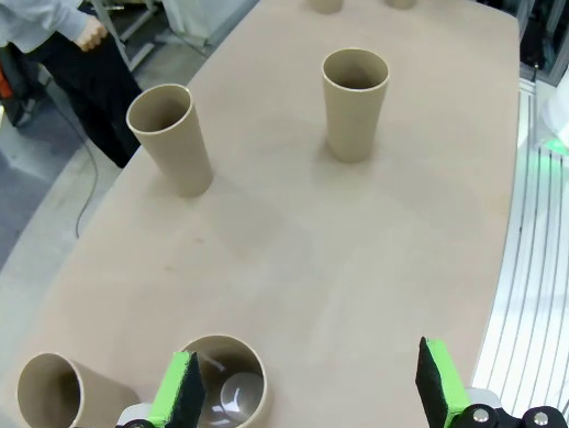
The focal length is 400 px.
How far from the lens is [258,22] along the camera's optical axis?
811mm

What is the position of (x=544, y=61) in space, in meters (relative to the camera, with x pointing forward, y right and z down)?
(1.889, 1.534, -0.923)

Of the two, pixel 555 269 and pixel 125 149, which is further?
pixel 125 149

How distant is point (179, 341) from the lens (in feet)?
1.593

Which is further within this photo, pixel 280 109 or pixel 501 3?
pixel 501 3

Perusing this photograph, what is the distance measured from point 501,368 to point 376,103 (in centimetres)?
46.7

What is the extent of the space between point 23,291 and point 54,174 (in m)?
0.628

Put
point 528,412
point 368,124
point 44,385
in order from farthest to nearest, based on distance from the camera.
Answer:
point 368,124
point 44,385
point 528,412

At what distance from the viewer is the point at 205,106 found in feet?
2.261

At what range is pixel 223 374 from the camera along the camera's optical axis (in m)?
0.428

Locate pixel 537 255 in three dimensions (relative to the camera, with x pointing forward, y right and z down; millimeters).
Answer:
(648, 480, 72)

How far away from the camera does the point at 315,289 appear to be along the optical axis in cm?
50.9

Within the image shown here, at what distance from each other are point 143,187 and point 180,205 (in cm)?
7.8

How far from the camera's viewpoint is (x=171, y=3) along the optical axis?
1.996 m

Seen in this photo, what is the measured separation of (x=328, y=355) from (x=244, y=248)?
18.6 cm

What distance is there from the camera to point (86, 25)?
0.914 m

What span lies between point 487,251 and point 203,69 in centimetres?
60.0

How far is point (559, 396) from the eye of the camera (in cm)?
51.8

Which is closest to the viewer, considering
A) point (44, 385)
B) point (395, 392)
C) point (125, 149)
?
point (44, 385)

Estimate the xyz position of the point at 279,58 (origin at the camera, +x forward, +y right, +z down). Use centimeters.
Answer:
(73.9, -0.8, -30.2)

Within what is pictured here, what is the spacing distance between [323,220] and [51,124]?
208.9cm

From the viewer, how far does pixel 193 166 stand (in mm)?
537

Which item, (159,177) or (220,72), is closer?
(159,177)
